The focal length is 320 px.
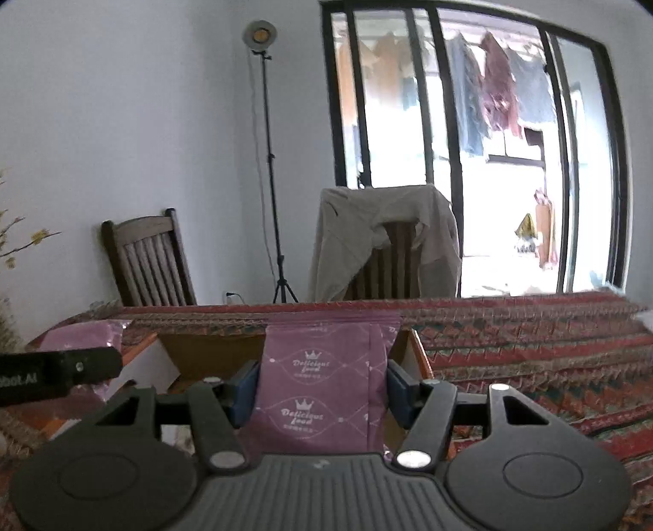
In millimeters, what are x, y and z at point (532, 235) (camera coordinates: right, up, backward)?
(2500, 411, -3267)

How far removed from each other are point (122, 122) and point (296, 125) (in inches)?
45.31

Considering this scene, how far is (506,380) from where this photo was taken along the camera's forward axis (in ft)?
1.077

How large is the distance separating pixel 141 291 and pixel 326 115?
1.491m

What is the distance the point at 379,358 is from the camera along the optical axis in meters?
0.126

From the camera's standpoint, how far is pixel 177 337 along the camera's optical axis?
1.232ft

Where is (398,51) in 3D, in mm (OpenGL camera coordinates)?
(505, 1513, -1828)

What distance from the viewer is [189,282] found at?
1182 mm

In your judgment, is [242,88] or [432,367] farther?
[242,88]

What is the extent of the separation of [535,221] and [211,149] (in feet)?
11.760

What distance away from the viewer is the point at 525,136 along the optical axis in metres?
2.870

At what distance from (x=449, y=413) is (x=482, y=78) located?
298.3cm

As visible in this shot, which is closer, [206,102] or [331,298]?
[331,298]

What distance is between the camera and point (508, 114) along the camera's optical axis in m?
2.484

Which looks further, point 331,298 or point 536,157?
point 536,157

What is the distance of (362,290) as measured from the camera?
1204mm

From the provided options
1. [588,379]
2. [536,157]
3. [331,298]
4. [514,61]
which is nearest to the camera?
[588,379]

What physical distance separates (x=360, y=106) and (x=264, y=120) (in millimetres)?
611

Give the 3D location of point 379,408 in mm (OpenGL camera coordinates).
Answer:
(20, -52, -108)

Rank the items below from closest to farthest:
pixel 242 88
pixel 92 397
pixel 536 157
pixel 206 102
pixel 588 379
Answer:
1. pixel 92 397
2. pixel 588 379
3. pixel 206 102
4. pixel 242 88
5. pixel 536 157

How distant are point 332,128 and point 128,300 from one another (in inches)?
60.18

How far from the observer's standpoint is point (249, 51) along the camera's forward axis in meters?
1.679

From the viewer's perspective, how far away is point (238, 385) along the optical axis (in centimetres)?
9.9
